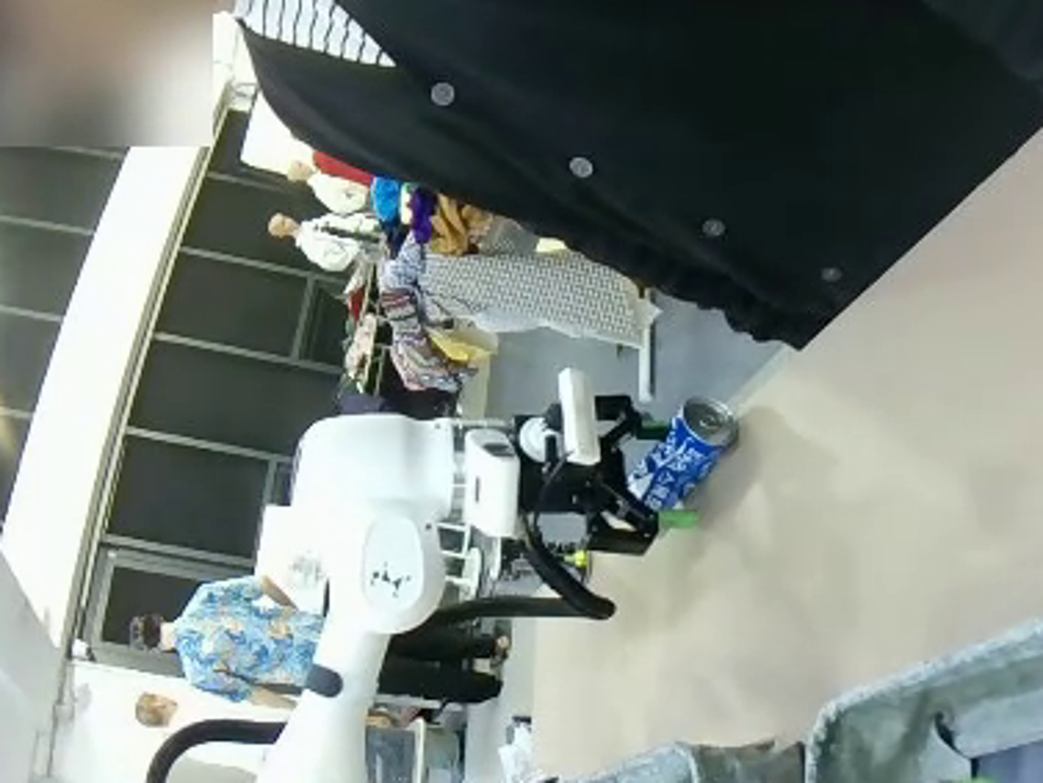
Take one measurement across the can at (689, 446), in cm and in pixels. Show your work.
True size ≈ 11.0 cm
Edges: (646, 505), (721, 405)
Apparent size = √((721 - 646)² + (505 - 405)²) = 125 px
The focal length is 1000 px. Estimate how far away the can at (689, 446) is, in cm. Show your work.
Distance = focal length · true size / apparent size = 1000 · 11.0 / 125 = 88.0 cm
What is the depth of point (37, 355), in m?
5.041
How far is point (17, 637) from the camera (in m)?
4.432
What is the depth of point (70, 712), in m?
5.122
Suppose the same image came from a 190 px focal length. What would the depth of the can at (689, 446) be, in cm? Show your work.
Distance = focal length · true size / apparent size = 190 · 11.0 / 125 = 16.7 cm
